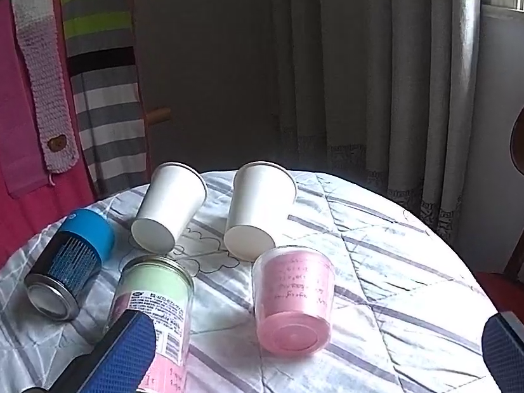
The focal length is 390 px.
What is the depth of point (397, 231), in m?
0.408
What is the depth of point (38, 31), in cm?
76.8
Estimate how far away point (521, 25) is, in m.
0.628
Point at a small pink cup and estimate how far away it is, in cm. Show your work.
Pixel: (293, 278)
Opposite edges: (293, 246), (293, 355)
Apparent size = 355 - 246 = 109 px
True size ≈ 8.4 cm
Distance from the camera = focal length × true size / apparent size = 390 × 8.4 / 109 = 30.1 cm
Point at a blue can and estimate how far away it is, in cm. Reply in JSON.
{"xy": [75, 255], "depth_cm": 31.6}
